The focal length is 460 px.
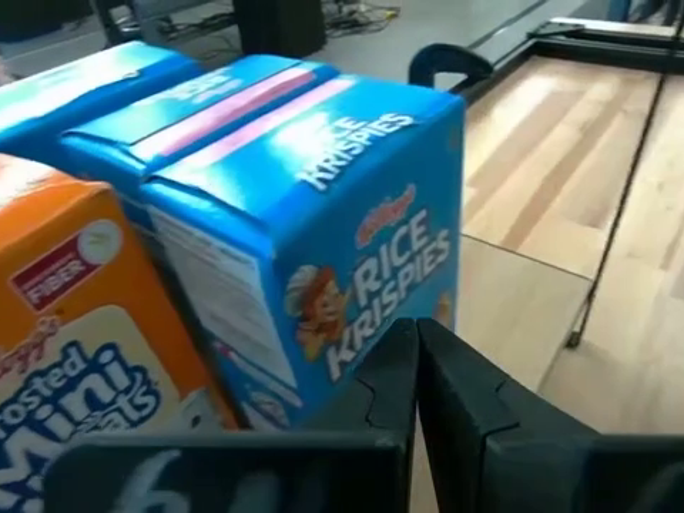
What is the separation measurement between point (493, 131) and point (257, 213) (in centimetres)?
41.4

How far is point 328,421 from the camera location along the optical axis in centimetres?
6.0

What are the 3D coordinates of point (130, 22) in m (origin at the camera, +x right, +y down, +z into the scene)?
(-1.602, -1.786, 3.636)

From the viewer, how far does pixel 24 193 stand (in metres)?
0.100

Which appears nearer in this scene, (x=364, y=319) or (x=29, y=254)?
(x=29, y=254)

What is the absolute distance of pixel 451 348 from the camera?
86 mm

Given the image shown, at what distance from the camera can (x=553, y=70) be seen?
1.826 ft

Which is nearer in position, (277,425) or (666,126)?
(277,425)

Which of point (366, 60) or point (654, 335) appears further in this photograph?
point (366, 60)

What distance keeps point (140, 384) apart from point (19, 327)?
0.035 metres

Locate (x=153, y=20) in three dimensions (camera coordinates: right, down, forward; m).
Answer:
(-1.293, -1.625, 3.279)

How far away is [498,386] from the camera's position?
0.069 m

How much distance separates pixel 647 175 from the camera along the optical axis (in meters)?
0.364

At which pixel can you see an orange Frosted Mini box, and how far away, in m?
[20, 328], 0.094 m

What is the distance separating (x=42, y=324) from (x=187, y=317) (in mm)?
39

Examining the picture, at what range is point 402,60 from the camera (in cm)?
326.6

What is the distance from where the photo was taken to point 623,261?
29.3 cm

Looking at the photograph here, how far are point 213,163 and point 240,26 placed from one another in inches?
150.81
